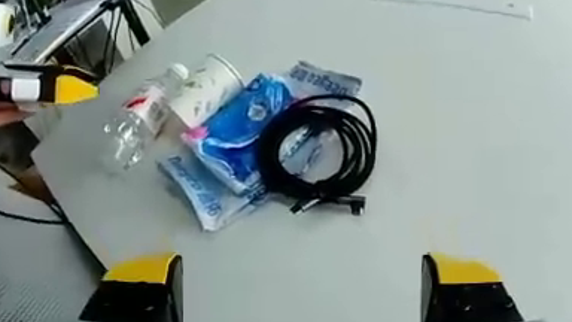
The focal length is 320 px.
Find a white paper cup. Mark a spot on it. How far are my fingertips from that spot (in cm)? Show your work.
Where the fingertips would meet: pixel (319, 245), depth ≈ 12.8 cm
White paper cup: pixel (213, 82), depth ≈ 34.1 cm
Forward = object depth - fingertip depth = 34.1 - 12.8 = 21.3 cm
Right of the fingertips ≈ -10.0 cm
Down from the fingertips ≈ -9.4 cm
Total distance = √(forward² + right² + down²) = √(21.3² + (-10.0)² + (-9.4)²) = 25.3 cm
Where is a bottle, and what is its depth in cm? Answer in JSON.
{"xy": [134, 127], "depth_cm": 34.4}
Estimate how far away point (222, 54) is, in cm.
50.3
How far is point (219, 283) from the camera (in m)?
0.22
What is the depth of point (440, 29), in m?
0.41
